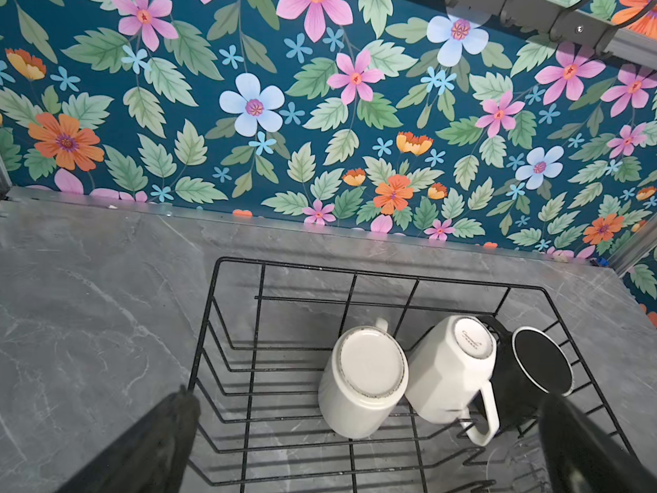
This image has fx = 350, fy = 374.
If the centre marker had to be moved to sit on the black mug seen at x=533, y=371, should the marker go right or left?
Right
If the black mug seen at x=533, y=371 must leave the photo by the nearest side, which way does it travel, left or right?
Right
